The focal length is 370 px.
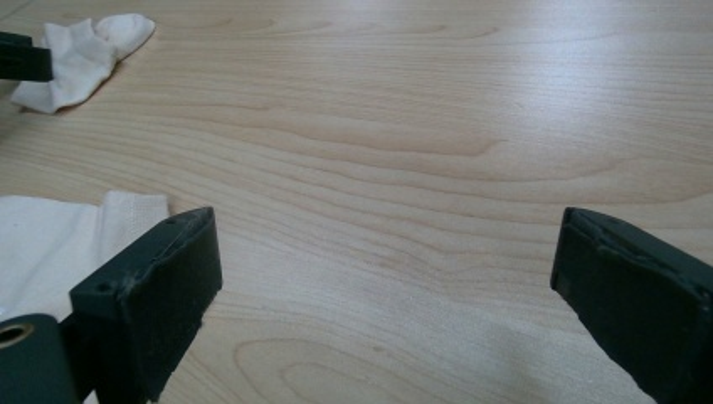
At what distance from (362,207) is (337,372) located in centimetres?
7.0

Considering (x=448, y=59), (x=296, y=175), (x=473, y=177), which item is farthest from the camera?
(x=448, y=59)

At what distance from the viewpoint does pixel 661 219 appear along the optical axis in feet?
0.453

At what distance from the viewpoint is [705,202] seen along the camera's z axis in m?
0.139

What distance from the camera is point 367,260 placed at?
0.497 feet

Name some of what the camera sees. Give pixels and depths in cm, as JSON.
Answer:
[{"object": "folded sock", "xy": [83, 46], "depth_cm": 28.5}]

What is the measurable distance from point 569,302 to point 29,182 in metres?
0.287

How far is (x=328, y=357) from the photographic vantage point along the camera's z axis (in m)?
0.132

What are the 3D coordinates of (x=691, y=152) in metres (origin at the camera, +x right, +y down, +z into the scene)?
(0.141, -0.021, 0.152)

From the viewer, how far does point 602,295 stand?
0.075m

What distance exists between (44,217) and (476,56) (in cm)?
26.0

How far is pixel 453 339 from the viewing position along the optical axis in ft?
0.419

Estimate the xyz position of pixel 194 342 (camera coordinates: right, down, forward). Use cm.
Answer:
(-6.4, 5.5, 14.4)

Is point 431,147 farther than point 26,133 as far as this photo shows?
No

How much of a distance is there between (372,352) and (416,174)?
83 millimetres

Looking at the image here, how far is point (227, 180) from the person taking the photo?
0.633 ft

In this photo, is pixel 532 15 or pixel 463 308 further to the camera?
pixel 532 15

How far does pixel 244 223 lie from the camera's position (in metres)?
0.174
